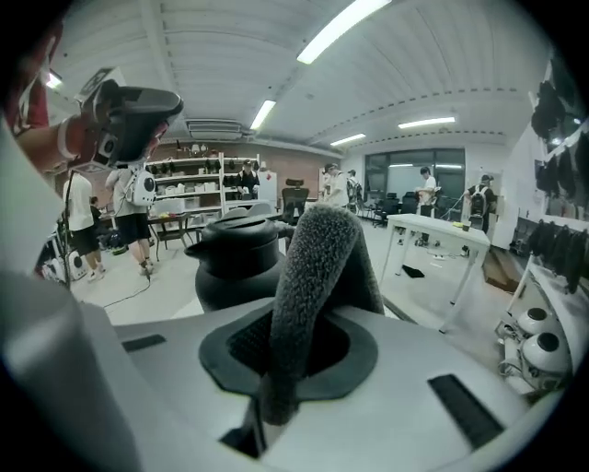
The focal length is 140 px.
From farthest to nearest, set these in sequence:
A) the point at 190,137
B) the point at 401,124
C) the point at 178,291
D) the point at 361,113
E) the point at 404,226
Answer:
1. the point at 190,137
2. the point at 361,113
3. the point at 401,124
4. the point at 178,291
5. the point at 404,226

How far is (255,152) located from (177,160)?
2294mm

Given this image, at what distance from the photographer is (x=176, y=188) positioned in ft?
9.07

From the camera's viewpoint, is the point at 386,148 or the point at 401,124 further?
the point at 386,148

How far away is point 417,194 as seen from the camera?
2.92 meters

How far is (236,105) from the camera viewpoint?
7.385 feet

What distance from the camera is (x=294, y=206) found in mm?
2562

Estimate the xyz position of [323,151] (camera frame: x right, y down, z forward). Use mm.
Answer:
(1106, -2950, 4735)

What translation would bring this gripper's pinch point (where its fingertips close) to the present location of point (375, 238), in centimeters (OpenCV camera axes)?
(185.7, 12.0, 276.1)

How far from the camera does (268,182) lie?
3.92m

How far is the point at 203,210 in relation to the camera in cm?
344.9

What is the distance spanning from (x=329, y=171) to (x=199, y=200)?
3246 millimetres

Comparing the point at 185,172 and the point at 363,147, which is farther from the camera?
the point at 363,147

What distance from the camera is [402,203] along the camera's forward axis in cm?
331.5

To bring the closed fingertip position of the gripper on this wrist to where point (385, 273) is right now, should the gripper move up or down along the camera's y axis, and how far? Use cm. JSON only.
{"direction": "down", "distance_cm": 48.7}

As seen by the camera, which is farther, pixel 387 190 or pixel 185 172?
pixel 387 190

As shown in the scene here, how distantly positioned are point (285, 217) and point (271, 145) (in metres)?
2.88

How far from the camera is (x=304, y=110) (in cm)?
260.8

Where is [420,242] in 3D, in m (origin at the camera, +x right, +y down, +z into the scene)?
(2.655, 0.259, 2.327)

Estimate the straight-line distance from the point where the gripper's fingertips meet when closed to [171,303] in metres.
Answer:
1.63

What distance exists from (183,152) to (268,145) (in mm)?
2465

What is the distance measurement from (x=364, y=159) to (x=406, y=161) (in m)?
1.60

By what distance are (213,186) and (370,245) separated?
3.95 meters

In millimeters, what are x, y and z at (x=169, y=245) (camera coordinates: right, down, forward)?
(-2530, 308, 2272)

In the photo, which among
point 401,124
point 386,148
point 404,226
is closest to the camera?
point 404,226

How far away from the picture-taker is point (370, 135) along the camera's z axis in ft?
11.81

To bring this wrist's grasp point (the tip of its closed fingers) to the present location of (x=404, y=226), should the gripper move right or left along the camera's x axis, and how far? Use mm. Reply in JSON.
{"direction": "right", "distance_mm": 910}
